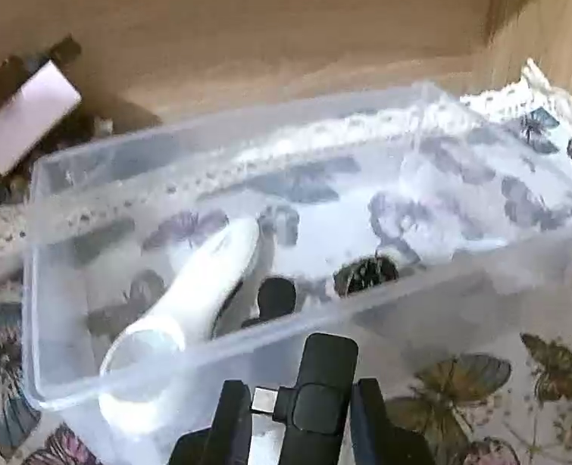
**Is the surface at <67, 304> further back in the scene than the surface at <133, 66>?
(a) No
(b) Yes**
(a) No

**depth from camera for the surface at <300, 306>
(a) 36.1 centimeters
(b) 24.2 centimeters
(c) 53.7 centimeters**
(b) 24.2 centimeters

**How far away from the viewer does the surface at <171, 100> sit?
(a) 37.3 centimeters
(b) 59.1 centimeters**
(a) 37.3 centimeters

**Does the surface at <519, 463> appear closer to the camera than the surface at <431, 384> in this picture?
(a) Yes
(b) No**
(a) Yes

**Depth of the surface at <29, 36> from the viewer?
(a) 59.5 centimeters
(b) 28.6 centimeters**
(b) 28.6 centimeters

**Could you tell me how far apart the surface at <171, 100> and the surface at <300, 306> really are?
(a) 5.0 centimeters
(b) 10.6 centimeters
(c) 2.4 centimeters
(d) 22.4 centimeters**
(d) 22.4 centimeters

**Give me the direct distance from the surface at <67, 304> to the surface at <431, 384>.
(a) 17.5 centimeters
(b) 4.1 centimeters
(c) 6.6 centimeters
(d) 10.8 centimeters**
(a) 17.5 centimeters

